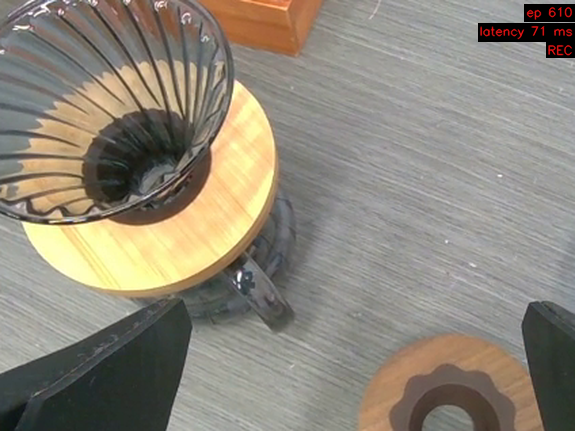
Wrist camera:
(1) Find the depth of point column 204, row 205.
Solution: 26.9 cm
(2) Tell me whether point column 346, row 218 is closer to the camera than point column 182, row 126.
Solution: No
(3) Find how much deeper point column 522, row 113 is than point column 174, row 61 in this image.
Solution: 11.9 cm
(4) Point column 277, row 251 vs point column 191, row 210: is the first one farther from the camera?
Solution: Yes
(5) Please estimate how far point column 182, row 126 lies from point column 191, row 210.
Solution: 4.2 cm
